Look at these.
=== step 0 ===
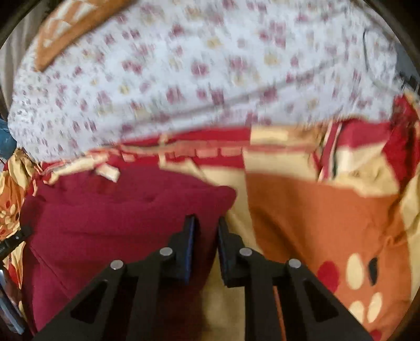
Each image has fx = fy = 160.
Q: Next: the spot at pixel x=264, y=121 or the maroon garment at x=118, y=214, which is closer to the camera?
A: The maroon garment at x=118, y=214.
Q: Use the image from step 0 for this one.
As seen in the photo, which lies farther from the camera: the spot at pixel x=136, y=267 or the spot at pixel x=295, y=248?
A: The spot at pixel x=295, y=248.
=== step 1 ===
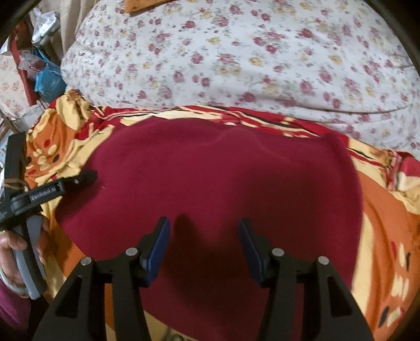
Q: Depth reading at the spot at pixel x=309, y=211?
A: Approx. 0.118 meters.
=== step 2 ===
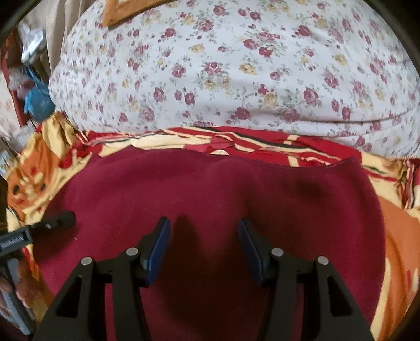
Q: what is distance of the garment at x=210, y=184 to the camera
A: Approx. 0.150 meters.
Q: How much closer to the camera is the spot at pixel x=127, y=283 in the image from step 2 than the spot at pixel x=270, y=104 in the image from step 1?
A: 0.213 meters.
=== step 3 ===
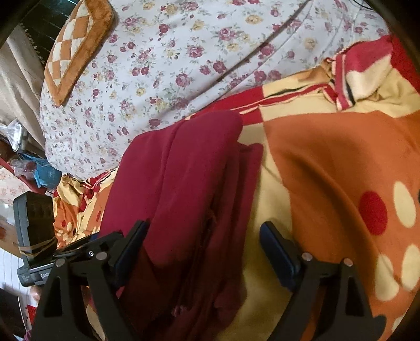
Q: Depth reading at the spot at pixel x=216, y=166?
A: Approx. 0.113 meters.
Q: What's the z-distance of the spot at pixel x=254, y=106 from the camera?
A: Approx. 0.214 meters.
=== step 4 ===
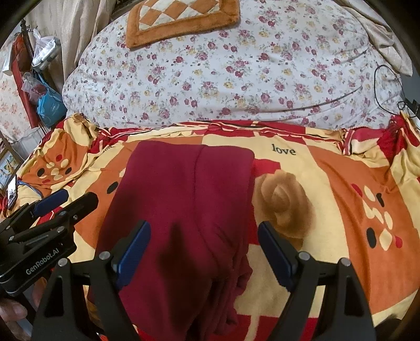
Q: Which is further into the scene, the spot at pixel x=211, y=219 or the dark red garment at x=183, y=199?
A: The dark red garment at x=183, y=199.
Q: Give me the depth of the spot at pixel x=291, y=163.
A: Approx. 0.268 meters.
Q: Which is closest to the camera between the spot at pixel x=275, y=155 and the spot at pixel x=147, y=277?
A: The spot at pixel x=147, y=277.
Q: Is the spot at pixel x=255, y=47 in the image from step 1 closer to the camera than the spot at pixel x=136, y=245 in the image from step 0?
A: No.
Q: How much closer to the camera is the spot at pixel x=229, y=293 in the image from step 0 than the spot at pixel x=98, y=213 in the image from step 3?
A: 0.240 meters.
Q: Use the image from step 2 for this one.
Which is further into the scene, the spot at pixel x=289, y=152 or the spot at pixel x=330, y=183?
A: The spot at pixel x=289, y=152.
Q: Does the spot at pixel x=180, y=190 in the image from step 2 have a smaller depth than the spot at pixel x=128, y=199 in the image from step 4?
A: Yes.
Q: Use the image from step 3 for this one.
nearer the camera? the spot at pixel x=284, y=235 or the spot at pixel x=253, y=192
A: The spot at pixel x=284, y=235.
